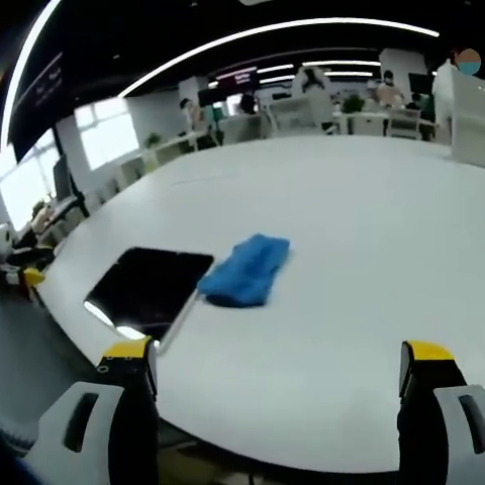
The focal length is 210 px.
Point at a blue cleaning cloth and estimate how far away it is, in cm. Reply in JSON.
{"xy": [239, 283], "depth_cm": 22.6}
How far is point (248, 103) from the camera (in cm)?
196.6
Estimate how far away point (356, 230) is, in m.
0.301
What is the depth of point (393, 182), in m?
0.420
